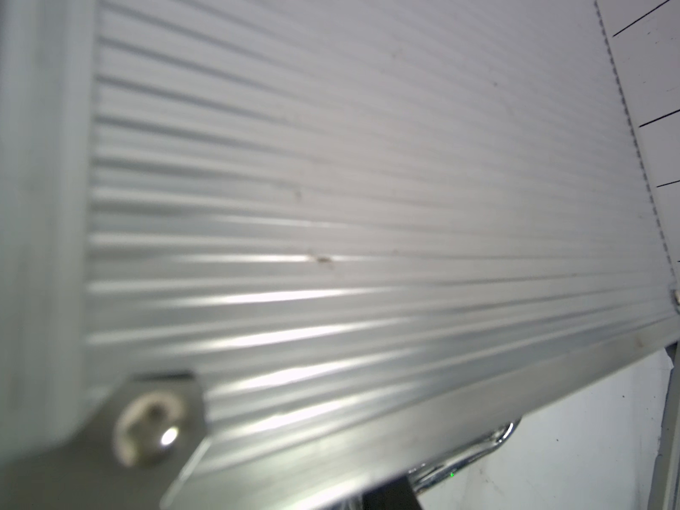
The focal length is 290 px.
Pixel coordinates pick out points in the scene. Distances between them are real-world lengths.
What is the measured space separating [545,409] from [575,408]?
38 millimetres

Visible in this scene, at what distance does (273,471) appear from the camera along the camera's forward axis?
0.152 ft

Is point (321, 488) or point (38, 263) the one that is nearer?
point (38, 263)

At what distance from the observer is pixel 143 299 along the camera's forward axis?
4.2 centimetres

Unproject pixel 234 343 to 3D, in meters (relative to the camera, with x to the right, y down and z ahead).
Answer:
(-0.018, 0.014, 0.047)

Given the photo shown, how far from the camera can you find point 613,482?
0.685 ft

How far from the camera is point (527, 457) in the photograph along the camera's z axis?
162 millimetres

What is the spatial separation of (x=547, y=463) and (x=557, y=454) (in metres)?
0.013

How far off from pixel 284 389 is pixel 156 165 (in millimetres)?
42

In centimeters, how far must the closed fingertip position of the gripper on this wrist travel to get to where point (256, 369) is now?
5.8

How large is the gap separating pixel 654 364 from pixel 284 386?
0.393 metres

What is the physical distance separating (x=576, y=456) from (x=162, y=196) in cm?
26.3

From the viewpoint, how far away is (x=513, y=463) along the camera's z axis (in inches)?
6.11

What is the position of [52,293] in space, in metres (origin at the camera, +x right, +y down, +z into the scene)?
(-0.039, 0.005, 0.037)

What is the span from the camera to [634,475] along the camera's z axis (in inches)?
8.96

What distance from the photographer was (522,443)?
0.162 meters

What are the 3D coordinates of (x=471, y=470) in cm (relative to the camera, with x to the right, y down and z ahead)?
(6.2, 9.6, 13.9)

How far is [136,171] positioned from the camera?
44 millimetres

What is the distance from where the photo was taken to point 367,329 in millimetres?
61

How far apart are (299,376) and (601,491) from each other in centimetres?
26.7

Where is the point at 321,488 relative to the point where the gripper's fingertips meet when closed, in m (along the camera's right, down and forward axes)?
(0.000, -0.005, -0.036)
